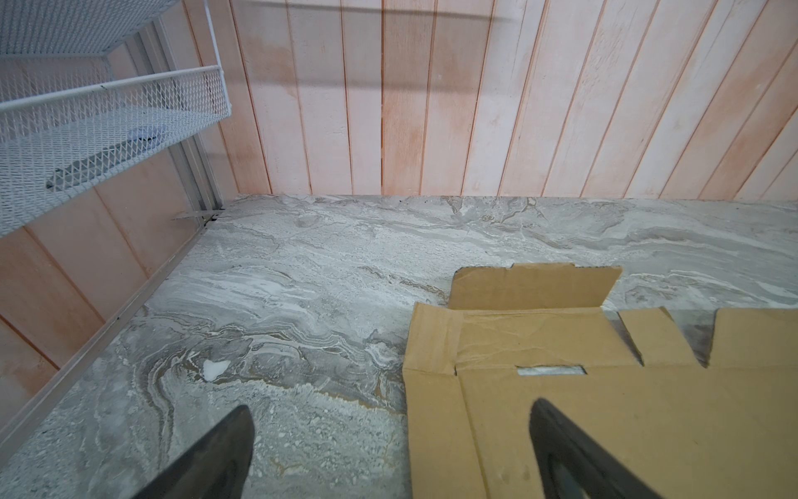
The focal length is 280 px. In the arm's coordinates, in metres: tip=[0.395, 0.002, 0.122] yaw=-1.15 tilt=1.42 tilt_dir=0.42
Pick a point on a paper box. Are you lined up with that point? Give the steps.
Paper box: at (605, 411)
Going straight down, the gripper lands: below the picture
Gap right in the picture: about 0.164 m
Gap up in the picture: about 0.058 m
Picture right, in the arm's axes = (cos(yaw), sin(yaw)) = (cos(-1.15), sin(-1.15)) = (0.408, -0.913)
Picture up, in the arm's axes = (-sin(yaw), cos(yaw)) = (0.913, 0.408)
Move = gap right * picture right + gap up * picture up = 0.164 * (0.408, -0.913) + 0.058 * (0.913, 0.408) = (0.120, -0.126) m
Goal = tip + move = (0.395, 0.002) + (0.120, -0.126) = (0.515, -0.124) m
Length of the move = sqrt(0.120^2 + (-0.126)^2) = 0.174 m
Lined up (within 0.02 m)? 0.174 >= 0.02, so no
